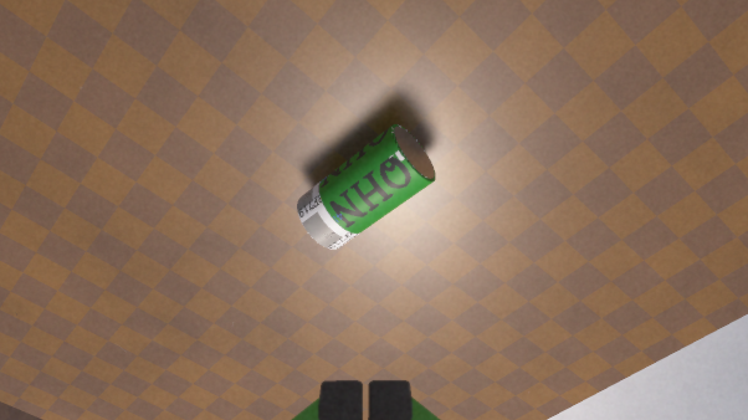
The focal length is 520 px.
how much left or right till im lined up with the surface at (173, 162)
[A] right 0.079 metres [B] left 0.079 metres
B
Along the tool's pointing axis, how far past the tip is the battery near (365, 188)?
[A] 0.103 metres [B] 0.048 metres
A
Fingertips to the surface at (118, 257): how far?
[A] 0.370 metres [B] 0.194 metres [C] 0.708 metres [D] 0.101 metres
B
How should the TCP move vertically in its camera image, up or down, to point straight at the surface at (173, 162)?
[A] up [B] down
A
